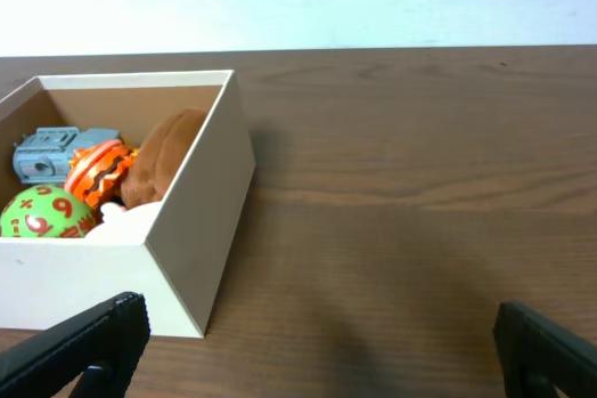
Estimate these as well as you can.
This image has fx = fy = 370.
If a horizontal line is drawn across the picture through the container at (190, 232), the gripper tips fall below it.
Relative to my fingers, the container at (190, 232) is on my left.
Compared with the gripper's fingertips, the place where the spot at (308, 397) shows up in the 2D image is lower.
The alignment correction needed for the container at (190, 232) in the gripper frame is 80mm left and 47mm down.
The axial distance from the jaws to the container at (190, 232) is 126mm.
